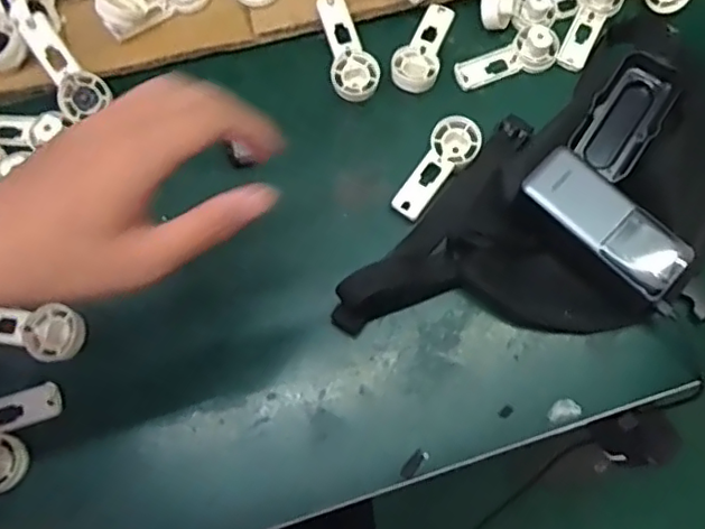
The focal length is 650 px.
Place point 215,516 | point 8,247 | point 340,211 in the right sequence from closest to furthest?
1. point 8,247
2. point 215,516
3. point 340,211

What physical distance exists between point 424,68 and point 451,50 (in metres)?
0.038

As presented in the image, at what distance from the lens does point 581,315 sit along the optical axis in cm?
50.8

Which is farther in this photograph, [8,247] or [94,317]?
[94,317]

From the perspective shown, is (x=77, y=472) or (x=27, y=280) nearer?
(x=27, y=280)

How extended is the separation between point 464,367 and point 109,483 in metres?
0.273

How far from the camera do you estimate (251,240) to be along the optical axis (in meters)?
0.522

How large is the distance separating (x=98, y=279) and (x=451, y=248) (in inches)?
10.60

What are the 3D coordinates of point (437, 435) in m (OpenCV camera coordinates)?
(0.064, 0.127, 0.478)

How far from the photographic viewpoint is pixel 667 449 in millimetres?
621

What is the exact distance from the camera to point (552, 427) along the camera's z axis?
18.88 inches

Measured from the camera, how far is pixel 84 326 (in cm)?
49.5

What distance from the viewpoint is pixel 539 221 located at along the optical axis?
0.525 meters

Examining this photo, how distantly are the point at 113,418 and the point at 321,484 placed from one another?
0.161 m

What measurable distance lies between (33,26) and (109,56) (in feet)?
0.195

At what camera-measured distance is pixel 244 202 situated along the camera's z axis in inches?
13.12

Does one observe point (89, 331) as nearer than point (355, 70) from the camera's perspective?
Yes

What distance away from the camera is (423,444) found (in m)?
0.475

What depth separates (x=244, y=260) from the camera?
0.521 m

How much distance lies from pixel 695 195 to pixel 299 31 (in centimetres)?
36.0

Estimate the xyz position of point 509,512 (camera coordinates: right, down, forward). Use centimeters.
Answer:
(28.0, 44.2, 113.4)

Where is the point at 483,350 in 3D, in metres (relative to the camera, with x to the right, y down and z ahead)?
(0.102, 0.067, 0.500)

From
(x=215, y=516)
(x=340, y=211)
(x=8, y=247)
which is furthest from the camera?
(x=340, y=211)
